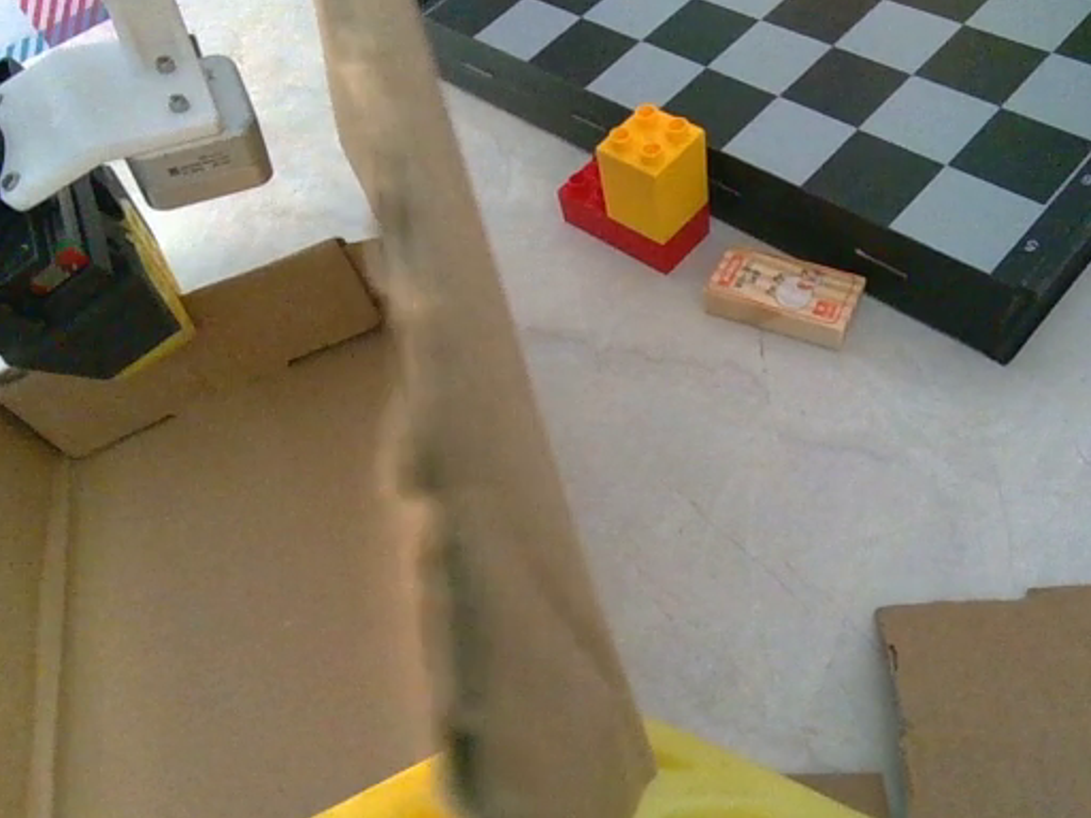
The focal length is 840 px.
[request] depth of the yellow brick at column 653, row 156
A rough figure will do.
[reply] ~0.33 meters
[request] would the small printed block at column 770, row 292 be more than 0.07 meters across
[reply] No
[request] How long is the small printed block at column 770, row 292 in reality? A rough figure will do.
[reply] ~0.06 meters
